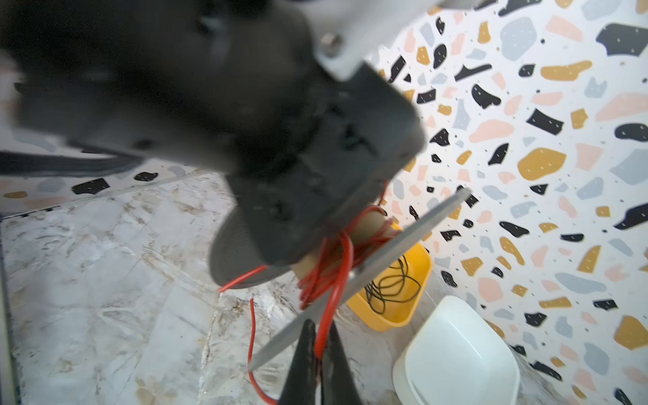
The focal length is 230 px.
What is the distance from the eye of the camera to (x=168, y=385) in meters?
0.310

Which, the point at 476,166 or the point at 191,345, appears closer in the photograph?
the point at 191,345

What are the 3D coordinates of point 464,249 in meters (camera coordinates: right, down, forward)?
(0.366, 0.116, 0.570)

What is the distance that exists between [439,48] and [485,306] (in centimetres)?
58.3

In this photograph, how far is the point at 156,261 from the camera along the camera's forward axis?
0.411 meters

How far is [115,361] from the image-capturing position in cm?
31.0

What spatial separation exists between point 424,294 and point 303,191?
58.4cm

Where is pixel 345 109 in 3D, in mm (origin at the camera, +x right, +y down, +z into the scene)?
(8, -26, 68)

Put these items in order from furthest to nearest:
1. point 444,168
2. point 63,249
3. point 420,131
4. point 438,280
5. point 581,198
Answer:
1. point 438,280
2. point 444,168
3. point 581,198
4. point 63,249
5. point 420,131

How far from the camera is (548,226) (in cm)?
44.8

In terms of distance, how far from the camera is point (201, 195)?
54.1cm

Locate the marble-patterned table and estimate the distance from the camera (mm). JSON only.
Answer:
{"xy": [105, 280], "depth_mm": 368}

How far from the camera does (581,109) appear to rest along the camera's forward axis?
1.245ft

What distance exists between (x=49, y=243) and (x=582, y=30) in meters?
0.916

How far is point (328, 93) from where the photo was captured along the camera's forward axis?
7.1 centimetres

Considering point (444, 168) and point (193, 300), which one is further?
point (444, 168)

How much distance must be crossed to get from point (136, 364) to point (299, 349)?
1.245ft

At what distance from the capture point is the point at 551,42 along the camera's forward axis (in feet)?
1.249
